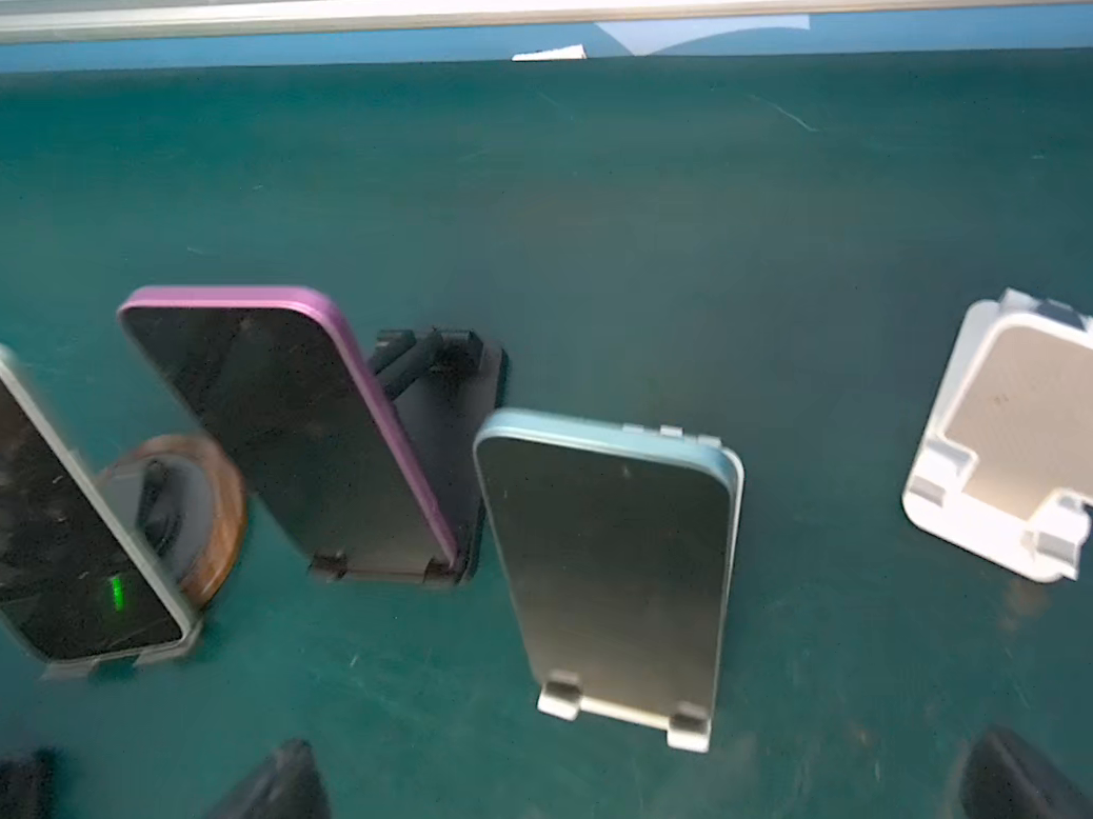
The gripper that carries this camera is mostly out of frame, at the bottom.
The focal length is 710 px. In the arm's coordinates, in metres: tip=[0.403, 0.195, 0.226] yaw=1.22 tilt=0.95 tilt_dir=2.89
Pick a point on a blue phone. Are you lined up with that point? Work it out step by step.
Blue phone: pixel (617, 556)
Going straight down, the gripper lands at: (698, 793)
Gap right in the picture: about -0.014 m
Gap up in the picture: about 0.056 m
Picture right, in the arm's axes = (cos(yaw), sin(yaw)) = (cos(1.22), sin(1.22)) = (0.344, 0.939)
Picture up, in the arm's axes = (-sin(yaw), cos(yaw)) = (-0.939, 0.344)
Move = gap right * picture right + gap up * picture up = -0.014 * (0.344, 0.939) + 0.056 * (-0.939, 0.344) = (-0.057, 0.006) m
Goal = tip + move = (0.403, 0.195) + (-0.057, 0.006) = (0.346, 0.201) m
Length of the move = sqrt((-0.057)^2 + 0.006^2) = 0.057 m
Lined up (within 0.02 m)? 0.057 >= 0.02, so no
